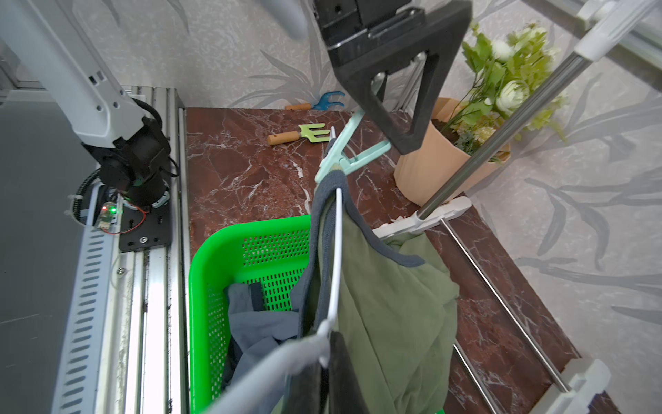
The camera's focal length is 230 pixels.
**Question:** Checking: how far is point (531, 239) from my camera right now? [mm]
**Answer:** Roughly 563 mm.

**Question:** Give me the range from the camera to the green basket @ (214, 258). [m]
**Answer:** Roughly 0.319 m.

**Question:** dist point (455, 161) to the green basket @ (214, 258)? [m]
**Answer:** Roughly 0.454 m.

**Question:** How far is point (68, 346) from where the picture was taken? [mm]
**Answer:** Roughly 296 mm.

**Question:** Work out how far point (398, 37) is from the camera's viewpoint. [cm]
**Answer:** Roughly 11.1 cm.

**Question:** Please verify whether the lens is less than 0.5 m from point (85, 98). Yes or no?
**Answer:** Yes.

